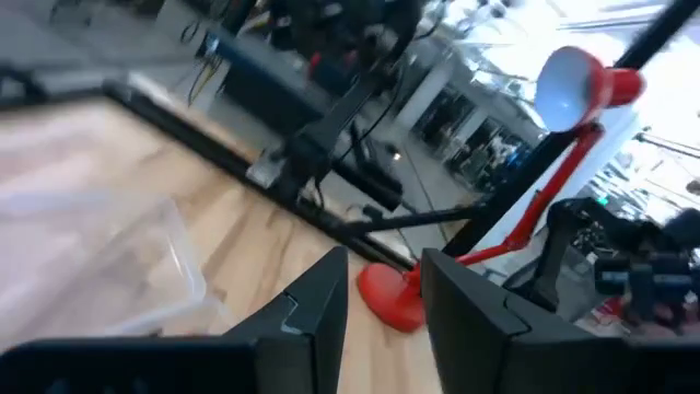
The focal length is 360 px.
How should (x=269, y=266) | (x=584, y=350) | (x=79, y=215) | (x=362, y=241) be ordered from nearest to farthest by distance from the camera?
(x=584, y=350)
(x=79, y=215)
(x=269, y=266)
(x=362, y=241)

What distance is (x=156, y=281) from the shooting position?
0.412 m

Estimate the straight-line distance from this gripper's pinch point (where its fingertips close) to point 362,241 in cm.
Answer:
61.1

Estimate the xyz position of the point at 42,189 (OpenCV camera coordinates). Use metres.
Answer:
(-0.370, -0.013, 0.416)

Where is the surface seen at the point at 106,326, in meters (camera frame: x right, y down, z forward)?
(-0.237, 0.121, 0.336)

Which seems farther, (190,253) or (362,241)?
(362,241)

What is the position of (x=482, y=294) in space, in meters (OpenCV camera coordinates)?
(0.027, 0.020, 0.073)

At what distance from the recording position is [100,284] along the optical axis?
1.205 feet

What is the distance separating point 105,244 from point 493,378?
1.540 feet

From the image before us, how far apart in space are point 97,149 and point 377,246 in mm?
514

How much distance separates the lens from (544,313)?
0.066 metres

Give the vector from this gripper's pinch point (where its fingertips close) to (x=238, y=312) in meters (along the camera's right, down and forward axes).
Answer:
(-0.155, 0.122, 0.338)

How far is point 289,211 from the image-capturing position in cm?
70.7

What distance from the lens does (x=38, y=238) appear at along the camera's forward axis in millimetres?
366

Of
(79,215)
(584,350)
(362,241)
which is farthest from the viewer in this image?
(362,241)

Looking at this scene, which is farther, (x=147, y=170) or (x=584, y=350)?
(x=147, y=170)

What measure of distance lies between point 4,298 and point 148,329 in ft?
0.384

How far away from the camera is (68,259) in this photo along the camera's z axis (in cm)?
36.7

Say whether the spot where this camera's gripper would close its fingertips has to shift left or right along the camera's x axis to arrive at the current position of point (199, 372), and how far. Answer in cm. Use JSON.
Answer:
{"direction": "left", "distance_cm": 2.6}

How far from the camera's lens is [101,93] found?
639 mm

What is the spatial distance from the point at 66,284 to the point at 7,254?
0.057 m

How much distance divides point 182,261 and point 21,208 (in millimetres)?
174

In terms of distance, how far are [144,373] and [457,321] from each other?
0.061 metres

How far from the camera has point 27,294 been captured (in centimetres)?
31.8

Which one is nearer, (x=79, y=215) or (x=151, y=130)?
(x=79, y=215)

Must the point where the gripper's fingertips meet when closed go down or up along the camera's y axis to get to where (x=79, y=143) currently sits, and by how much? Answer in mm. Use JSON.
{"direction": "up", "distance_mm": 104}

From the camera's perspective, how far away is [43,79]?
55.6 centimetres
